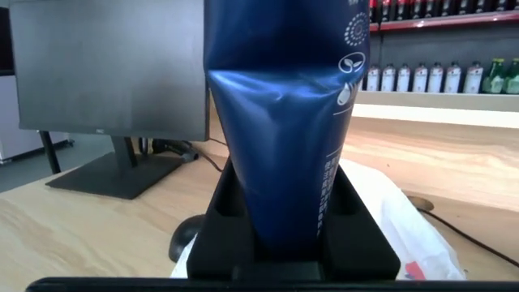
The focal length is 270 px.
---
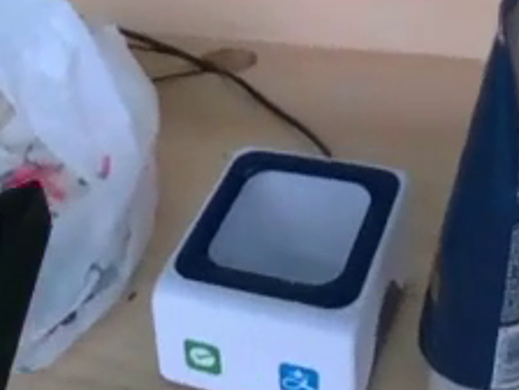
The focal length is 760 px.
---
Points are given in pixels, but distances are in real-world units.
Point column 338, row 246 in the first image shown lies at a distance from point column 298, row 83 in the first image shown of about 5 cm.
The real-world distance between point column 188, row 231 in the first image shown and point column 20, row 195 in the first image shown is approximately 43 cm.
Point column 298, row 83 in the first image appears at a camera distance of 5 cm.
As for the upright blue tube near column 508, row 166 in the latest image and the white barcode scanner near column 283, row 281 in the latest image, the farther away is the white barcode scanner.
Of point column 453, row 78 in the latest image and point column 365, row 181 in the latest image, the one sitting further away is point column 453, row 78 in the latest image.
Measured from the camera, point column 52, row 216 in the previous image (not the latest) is 47 cm away.
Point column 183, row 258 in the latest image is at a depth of 35 cm.
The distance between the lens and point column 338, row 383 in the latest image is 32 cm.
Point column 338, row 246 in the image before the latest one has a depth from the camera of 7 cm.
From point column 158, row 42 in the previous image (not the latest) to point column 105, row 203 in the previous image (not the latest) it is 32 cm.
